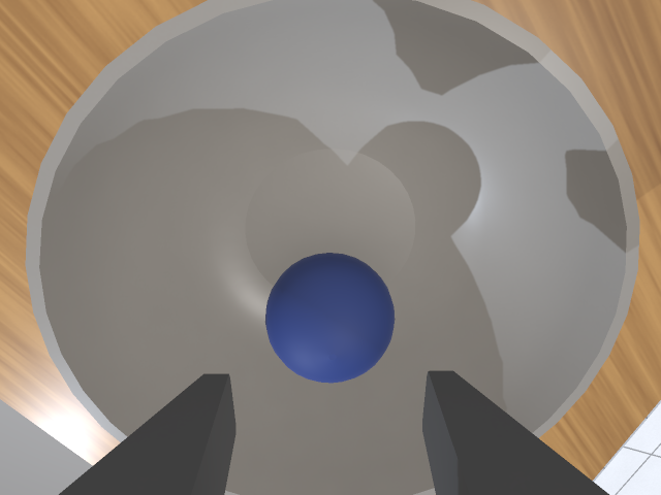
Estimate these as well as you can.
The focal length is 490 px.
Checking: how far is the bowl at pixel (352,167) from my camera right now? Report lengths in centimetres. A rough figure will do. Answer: 15
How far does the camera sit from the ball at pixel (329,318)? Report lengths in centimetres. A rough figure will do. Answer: 13
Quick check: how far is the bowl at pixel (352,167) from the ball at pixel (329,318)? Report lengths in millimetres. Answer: 50
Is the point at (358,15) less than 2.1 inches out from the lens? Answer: no
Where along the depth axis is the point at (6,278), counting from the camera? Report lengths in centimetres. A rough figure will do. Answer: 17
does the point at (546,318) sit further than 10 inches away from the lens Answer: no
